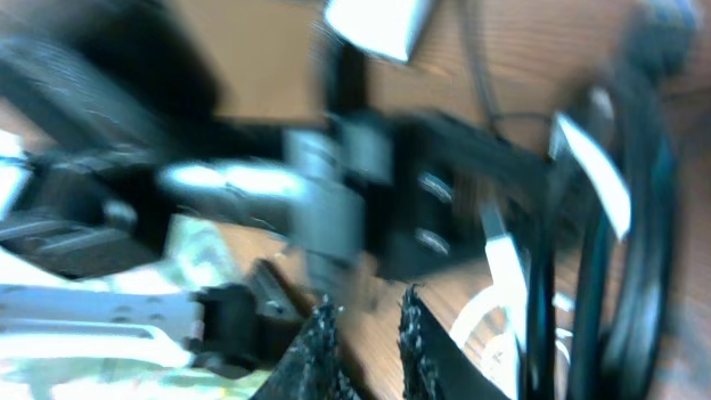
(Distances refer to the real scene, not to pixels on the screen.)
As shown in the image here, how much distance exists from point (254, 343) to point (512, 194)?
0.35m

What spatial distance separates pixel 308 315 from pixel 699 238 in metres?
0.41

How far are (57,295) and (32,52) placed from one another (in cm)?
29.0

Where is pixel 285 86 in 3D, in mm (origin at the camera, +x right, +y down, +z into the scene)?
(-159, -258, 834)

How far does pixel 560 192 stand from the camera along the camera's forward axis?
12.7 centimetres

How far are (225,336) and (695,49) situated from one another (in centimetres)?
49.2

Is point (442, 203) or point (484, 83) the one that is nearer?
point (442, 203)

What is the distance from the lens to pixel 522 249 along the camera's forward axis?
13.6cm

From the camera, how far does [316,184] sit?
0.12 m

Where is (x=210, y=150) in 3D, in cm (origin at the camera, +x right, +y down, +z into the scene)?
(-6.0, -2.0, 15.3)

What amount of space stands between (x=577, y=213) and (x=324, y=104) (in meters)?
0.10

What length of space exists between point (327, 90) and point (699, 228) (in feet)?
0.95

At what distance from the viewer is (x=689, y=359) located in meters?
0.24

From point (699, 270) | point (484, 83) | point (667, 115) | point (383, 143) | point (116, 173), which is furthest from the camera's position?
point (484, 83)

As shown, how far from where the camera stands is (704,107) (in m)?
0.28

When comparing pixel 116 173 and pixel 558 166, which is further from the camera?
pixel 116 173

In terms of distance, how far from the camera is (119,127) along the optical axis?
13.6 centimetres

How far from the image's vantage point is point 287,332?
1.444 feet

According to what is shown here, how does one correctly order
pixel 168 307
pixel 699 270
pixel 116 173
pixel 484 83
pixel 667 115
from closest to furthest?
pixel 116 173 → pixel 699 270 → pixel 667 115 → pixel 168 307 → pixel 484 83

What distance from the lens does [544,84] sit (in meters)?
0.38

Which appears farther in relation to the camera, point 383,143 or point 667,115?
point 667,115

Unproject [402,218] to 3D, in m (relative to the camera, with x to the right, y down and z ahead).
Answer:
(0.017, 0.006, 0.132)

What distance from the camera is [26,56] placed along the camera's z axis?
0.12m
